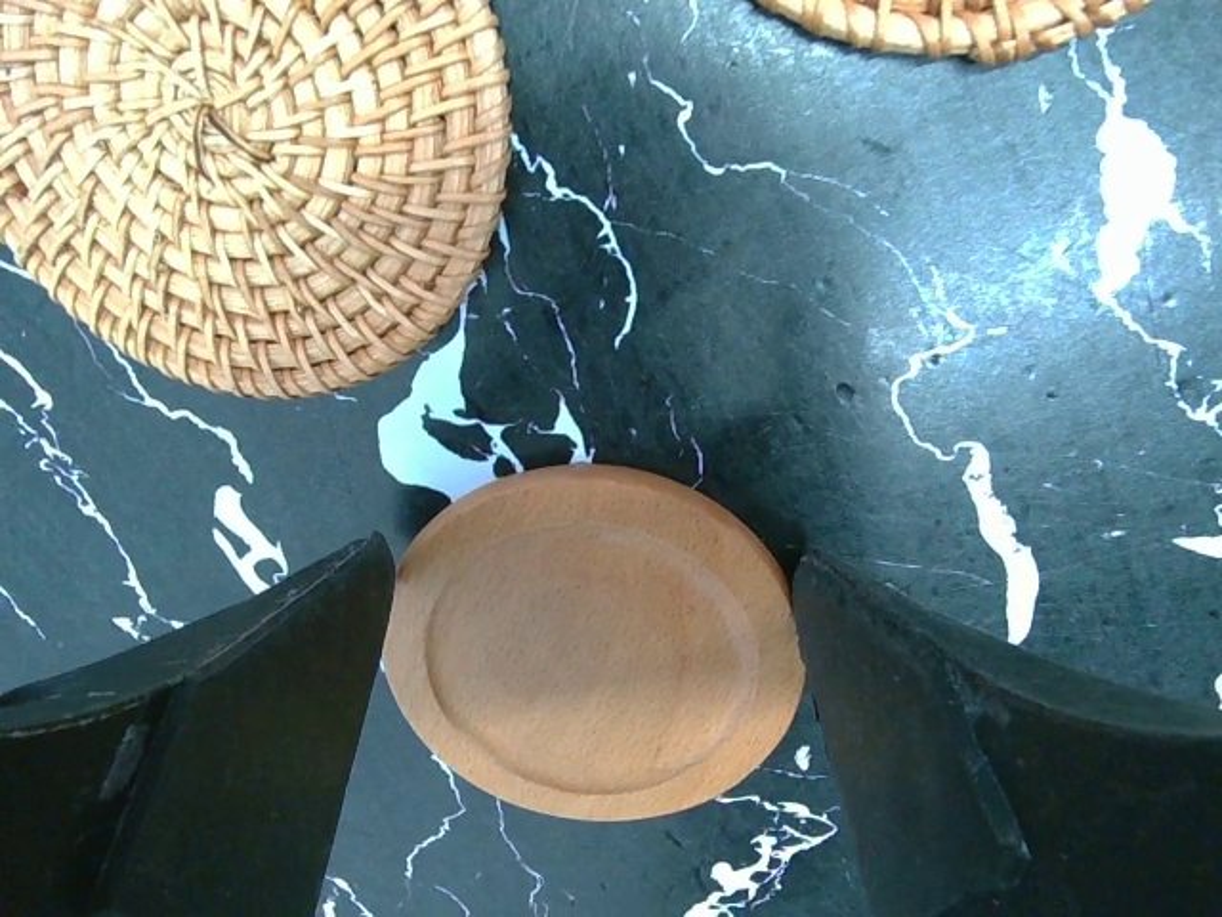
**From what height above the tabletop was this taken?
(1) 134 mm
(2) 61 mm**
1

